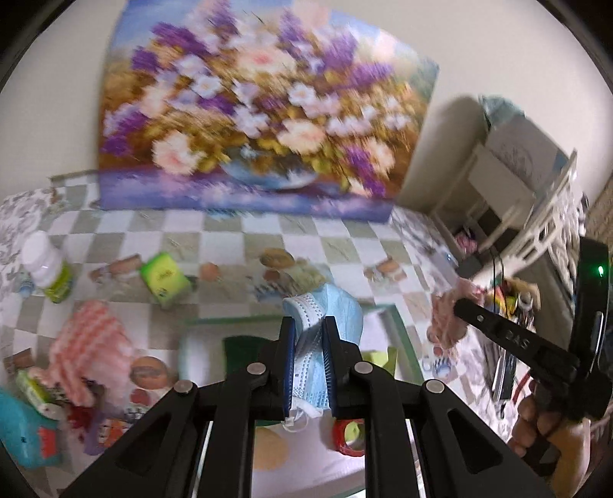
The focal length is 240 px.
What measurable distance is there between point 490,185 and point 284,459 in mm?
716

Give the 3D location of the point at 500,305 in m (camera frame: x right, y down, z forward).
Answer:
(0.484, 0.105, 0.428)

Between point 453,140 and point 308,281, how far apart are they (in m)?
0.550

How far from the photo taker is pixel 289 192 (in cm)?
40.2

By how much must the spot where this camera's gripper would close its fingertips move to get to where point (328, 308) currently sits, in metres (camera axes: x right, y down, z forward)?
(0.014, -0.009, 0.003)

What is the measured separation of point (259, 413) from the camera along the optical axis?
6.6 centimetres

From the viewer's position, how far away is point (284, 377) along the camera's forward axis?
3.04 inches

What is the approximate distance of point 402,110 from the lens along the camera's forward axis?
13.88 inches

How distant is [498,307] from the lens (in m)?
0.426

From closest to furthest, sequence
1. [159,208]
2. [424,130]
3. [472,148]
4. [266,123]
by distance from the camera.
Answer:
[266,123], [159,208], [424,130], [472,148]

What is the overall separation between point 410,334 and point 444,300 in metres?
0.163

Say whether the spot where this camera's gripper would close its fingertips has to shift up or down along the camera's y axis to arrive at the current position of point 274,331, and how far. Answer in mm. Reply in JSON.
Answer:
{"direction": "down", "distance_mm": 50}

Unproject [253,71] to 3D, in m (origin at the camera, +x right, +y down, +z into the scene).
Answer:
(-0.078, -0.285, 0.256)

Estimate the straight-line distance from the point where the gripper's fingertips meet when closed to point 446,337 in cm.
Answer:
16.2

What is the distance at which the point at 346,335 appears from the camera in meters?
0.138

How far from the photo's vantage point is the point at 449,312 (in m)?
0.199

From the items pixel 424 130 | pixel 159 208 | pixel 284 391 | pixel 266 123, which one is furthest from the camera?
pixel 424 130

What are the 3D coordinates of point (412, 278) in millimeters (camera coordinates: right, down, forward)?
(210, 29, 431)

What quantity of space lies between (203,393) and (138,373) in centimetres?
21.5

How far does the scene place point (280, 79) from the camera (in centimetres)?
27.6

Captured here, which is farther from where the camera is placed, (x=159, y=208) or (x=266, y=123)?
(x=159, y=208)

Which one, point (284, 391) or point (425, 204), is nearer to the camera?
point (284, 391)

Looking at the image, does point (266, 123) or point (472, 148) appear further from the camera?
point (472, 148)

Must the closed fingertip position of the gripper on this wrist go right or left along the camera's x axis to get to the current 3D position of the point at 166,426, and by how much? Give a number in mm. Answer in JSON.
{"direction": "left", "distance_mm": 44}

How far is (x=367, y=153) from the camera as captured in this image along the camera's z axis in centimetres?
39.4

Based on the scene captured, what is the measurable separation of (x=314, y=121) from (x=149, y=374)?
0.428m

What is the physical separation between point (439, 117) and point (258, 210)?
485 millimetres
